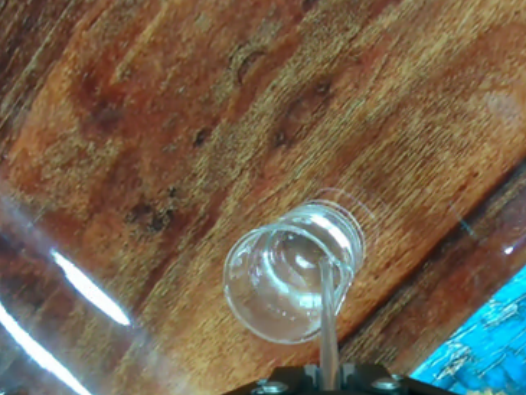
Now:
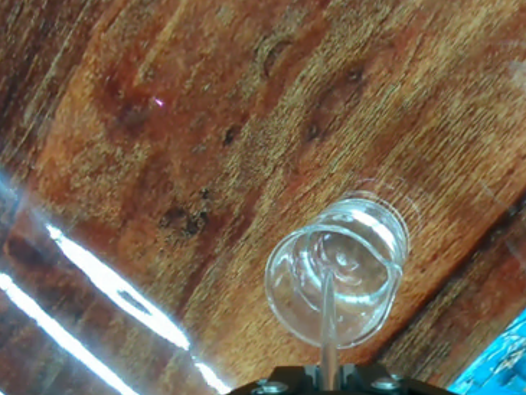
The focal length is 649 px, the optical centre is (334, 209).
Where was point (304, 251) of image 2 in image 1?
[264, 251]
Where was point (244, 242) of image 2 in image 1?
[207, 241]
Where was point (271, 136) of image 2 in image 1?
[240, 140]
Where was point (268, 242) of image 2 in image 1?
[230, 242]
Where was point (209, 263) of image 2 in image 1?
[172, 259]
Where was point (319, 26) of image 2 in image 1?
[292, 40]
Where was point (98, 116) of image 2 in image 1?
[74, 110]
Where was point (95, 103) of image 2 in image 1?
[72, 97]
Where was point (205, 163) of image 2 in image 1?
[174, 162]
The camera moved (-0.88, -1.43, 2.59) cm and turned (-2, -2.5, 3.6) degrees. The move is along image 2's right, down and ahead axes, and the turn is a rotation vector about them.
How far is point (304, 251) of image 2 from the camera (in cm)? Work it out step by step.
In image 1: (264, 251)
Lens distortion: small
Corrected for the turn = (264, 251) rotated by (2, 2.5, -3.6) degrees = (295, 232)
Parallax in y = 232 - 251 = -19 px
Pixels from centre = 232 - 209 = 23 px
Depth = (focal length × move down - pixels from centre × move ahead) / parallax = (649 × (-1.43) - 23 × 2.59) / (-19) = (-928.07 - 59.57) / (-19) = -987.64 / (-19) = 52.0 cm
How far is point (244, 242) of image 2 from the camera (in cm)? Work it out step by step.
In image 1: (207, 241)
Lens distortion: small
Corrected for the turn = (207, 241) rotated by (2, 2.5, -3.6) degrees = (238, 225)
Parallax in y = 225 - 242 = -17 px
Pixels from centre = 225 - 209 = 16 px
Depth = (focal length × move down - pixels from centre × move ahead) / parallax = (649 × (-1.43) - 16 × 2.59) / (-17) = (-928.07 - 41.44) / (-17) = -969.51 / (-17) = 57.0 cm
